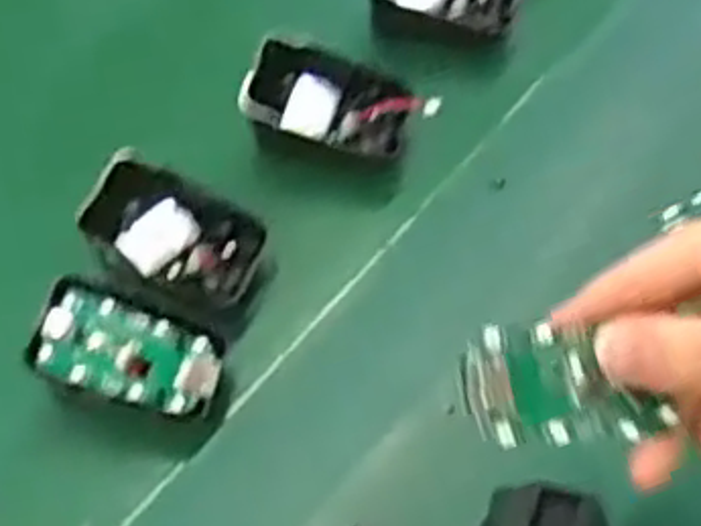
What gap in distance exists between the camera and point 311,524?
16.97 inches

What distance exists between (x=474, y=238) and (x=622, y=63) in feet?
0.37

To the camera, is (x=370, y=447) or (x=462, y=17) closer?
(x=370, y=447)

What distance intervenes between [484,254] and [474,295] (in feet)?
0.06

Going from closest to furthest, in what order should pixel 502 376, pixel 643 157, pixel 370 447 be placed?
pixel 502 376
pixel 370 447
pixel 643 157

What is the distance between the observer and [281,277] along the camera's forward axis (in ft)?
1.58

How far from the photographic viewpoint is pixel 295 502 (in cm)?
43.6

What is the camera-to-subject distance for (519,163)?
49.4 cm

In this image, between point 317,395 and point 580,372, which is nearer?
point 580,372

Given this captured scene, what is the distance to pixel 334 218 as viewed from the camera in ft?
1.64

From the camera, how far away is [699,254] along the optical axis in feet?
1.02

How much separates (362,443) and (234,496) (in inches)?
2.16

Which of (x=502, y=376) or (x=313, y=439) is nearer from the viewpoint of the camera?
(x=502, y=376)

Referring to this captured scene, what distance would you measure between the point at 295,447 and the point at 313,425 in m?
0.01

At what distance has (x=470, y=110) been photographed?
0.52 meters

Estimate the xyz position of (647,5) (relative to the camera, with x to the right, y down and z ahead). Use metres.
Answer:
(0.142, -0.123, 0.544)

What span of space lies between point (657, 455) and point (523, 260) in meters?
0.18

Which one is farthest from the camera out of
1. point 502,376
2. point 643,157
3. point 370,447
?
point 643,157

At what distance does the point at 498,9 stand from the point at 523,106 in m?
0.05

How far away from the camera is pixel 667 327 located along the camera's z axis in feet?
0.98

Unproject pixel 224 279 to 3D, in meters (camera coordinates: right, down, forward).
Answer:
(-0.051, 0.007, 0.463)

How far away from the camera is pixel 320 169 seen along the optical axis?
509mm

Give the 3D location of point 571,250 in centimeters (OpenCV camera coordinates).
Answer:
(9.4, -0.5, 48.6)
